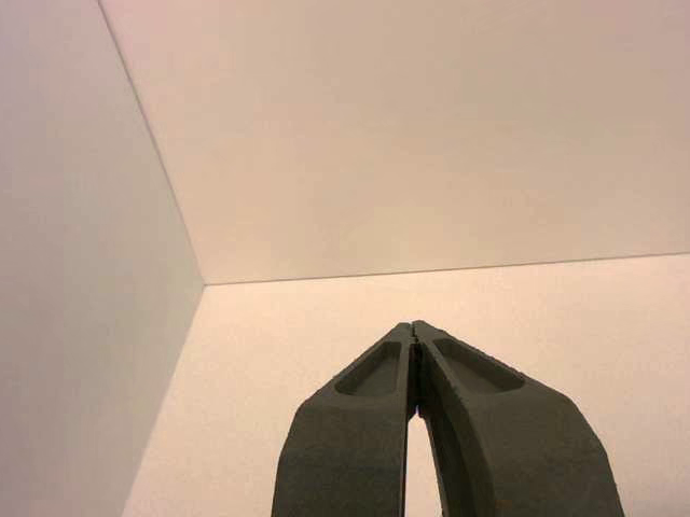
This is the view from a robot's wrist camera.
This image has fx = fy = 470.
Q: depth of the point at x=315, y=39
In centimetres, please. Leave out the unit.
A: 51.5
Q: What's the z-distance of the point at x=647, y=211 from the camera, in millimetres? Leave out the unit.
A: 626
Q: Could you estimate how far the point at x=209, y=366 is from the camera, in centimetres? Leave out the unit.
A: 62.4
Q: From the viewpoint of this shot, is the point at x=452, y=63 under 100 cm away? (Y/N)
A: Y.
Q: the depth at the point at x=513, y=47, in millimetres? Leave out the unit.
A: 509
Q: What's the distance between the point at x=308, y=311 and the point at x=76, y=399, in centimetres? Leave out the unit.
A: 30.2
